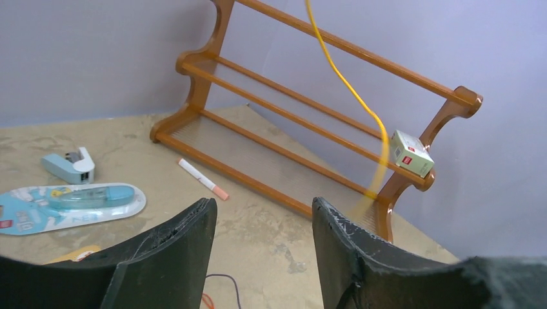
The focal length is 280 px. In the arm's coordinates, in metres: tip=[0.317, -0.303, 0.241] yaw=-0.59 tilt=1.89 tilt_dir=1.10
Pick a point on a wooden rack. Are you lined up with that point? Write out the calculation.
Wooden rack: at (463, 101)
Spot straight below the gripper: below the picture
Gap right in the picture ≈ 0.297 m
Gap up in the picture ≈ 0.306 m
Picture right, in the arm's axes = (cos(yaw), sin(yaw)) = (cos(-0.59), sin(-0.59)) = (0.831, -0.556)
Picture up, in the arm's axes = (-sin(yaw), cos(yaw)) = (0.556, 0.831)
Move = gap right × picture right + gap up × picture up = 0.297 × (0.831, -0.556) + 0.306 × (0.556, 0.831) = (0.417, 0.089) m
Goal = tip + move = (0.317, -0.303) + (0.417, 0.089) = (0.734, -0.214) m
Length of the move = √(0.417² + 0.089²) = 0.426 m
Lined up (within 0.02 m)? 0.426 ≥ 0.02, so no
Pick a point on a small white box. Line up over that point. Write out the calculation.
Small white box: at (411, 154)
Spot straight below the gripper: below the picture
Gap right in the picture ≈ 0.262 m
Gap up in the picture ≈ 0.292 m
Picture right, in the arm's axes = (cos(yaw), sin(yaw)) = (cos(-0.59), sin(-0.59)) = (0.831, -0.556)
Picture up, in the arm's axes = (-sin(yaw), cos(yaw)) = (0.556, 0.831)
Move = gap right × picture right + gap up × picture up = 0.262 × (0.831, -0.556) + 0.292 × (0.556, 0.831) = (0.380, 0.097) m
Goal = tip + move = (0.317, -0.303) + (0.380, 0.097) = (0.697, -0.206) m
Length of the move = √(0.380² + 0.097²) = 0.392 m
Lined up already (within 0.02 m)? 0.392 ≥ 0.02, so no
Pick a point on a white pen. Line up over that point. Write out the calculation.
White pen: at (202, 179)
Spot straight below the gripper: below the picture
Gap right in the picture ≈ -0.057 m
Gap up in the picture ≈ 0.296 m
Picture right, in the arm's axes = (cos(yaw), sin(yaw)) = (cos(-0.59), sin(-0.59)) = (0.831, -0.556)
Picture up, in the arm's axes = (-sin(yaw), cos(yaw)) = (0.556, 0.831)
Move = gap right × picture right + gap up × picture up = -0.057 × (0.831, -0.556) + 0.296 × (0.556, 0.831) = (0.117, 0.278) m
Goal = tip + move = (0.317, -0.303) + (0.117, 0.278) = (0.434, -0.025) m
Length of the move = √(0.117² + 0.278²) = 0.302 m
Lined up already (within 0.02 m)? 0.302 ≥ 0.02, so no
